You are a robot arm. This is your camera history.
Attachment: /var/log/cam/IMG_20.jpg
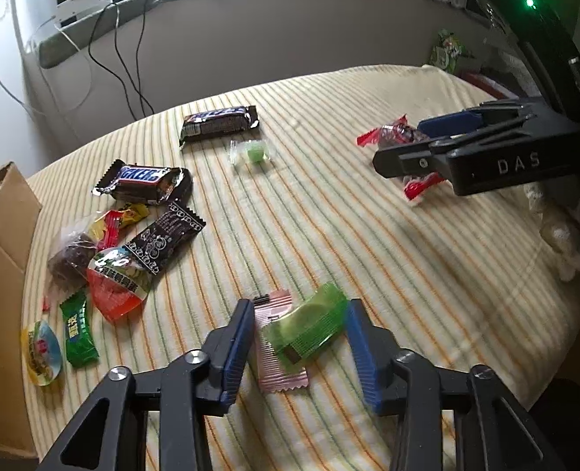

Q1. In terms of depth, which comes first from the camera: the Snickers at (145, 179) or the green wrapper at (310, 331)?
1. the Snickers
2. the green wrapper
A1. 2

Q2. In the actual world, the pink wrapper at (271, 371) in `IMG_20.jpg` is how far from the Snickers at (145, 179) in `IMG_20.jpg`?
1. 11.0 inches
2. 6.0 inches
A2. 2

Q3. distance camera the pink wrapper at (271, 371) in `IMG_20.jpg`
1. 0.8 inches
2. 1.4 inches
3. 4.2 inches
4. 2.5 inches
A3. 3

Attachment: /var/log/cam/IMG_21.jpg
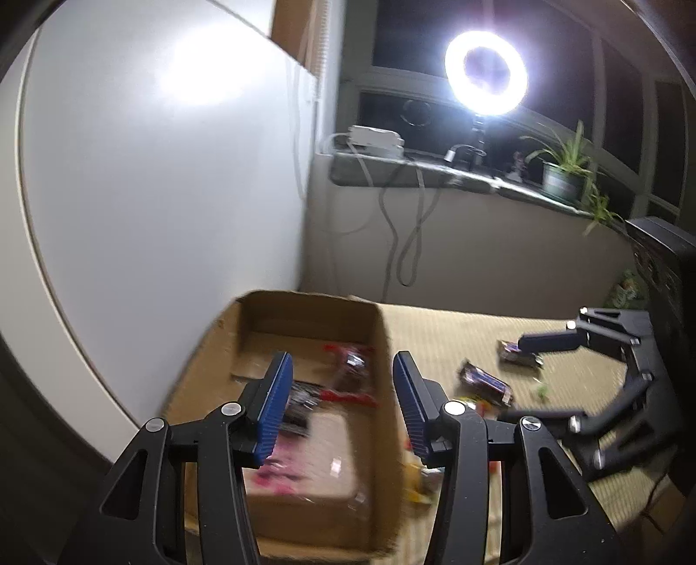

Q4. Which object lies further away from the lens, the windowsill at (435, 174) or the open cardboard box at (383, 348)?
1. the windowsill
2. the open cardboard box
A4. 1

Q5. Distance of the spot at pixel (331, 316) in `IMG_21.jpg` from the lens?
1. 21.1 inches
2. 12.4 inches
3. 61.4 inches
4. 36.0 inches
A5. 2

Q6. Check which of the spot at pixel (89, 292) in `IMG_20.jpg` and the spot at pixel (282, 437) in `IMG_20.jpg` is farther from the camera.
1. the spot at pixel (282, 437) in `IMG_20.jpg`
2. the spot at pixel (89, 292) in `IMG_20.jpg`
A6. 2

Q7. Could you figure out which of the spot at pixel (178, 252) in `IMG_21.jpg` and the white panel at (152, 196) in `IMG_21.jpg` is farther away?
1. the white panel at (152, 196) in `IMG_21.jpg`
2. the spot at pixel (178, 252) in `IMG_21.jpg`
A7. 2

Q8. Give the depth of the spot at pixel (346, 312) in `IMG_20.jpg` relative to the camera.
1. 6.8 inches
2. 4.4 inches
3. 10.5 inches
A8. 2

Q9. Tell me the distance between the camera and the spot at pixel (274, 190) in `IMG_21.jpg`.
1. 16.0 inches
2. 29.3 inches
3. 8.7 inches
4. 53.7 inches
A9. 1

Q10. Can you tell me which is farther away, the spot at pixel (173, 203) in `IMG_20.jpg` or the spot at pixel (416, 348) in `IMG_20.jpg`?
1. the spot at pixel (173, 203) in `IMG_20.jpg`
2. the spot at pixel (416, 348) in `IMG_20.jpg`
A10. 1

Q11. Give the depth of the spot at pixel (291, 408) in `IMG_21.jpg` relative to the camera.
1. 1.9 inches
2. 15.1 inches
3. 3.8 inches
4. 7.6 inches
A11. 4

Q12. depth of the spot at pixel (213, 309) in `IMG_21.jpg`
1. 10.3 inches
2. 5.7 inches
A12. 1

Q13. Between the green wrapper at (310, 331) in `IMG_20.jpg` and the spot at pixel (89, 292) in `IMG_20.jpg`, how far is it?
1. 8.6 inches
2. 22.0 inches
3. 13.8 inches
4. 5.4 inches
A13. 4

